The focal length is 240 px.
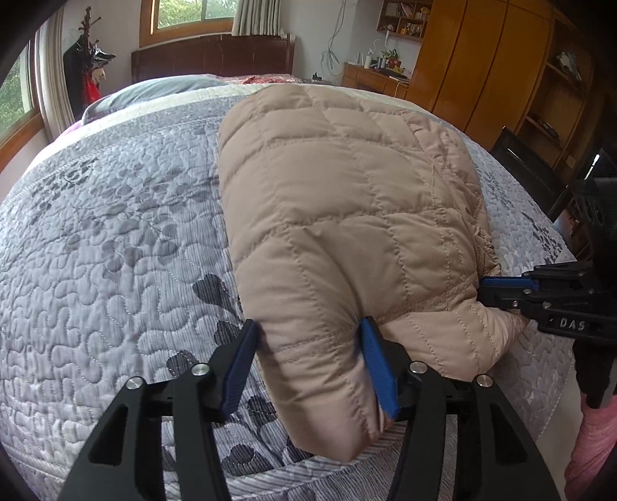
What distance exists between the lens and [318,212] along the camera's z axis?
0.383 feet

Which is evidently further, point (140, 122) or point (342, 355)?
point (140, 122)

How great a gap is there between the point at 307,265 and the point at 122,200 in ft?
0.794

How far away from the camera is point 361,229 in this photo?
0.390 ft

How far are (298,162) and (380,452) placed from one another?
19.0 centimetres

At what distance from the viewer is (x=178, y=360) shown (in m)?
0.129

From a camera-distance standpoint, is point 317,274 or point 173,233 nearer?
point 317,274

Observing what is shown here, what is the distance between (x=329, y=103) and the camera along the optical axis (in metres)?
0.164

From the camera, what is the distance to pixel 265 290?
0.112 m

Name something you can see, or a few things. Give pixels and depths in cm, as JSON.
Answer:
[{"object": "bed", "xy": [116, 231], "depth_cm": 17.6}]

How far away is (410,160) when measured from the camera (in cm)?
15.0

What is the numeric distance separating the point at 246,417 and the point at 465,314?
14.8 centimetres

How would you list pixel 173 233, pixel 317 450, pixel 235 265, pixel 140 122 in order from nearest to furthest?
pixel 317 450
pixel 235 265
pixel 173 233
pixel 140 122

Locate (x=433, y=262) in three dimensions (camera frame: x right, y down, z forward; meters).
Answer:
(0.073, 0.000, 0.124)

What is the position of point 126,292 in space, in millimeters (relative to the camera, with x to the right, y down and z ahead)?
(-143, 24, 146)

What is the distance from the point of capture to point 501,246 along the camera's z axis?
0.259 m

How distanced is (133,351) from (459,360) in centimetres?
20.8

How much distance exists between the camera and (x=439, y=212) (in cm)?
13.4
